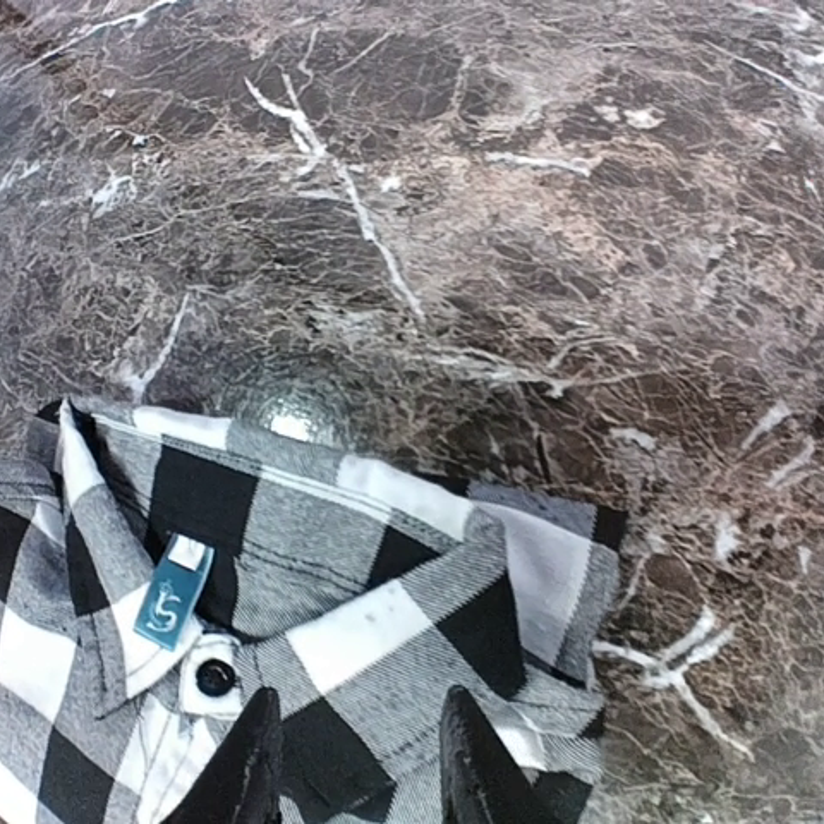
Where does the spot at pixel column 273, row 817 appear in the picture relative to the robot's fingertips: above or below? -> below
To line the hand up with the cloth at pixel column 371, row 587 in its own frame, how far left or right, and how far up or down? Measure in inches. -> right by 0.1 in / down by 0.8 in
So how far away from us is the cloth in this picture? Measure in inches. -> approximately 6.0 in
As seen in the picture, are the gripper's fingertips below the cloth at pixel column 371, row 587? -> yes
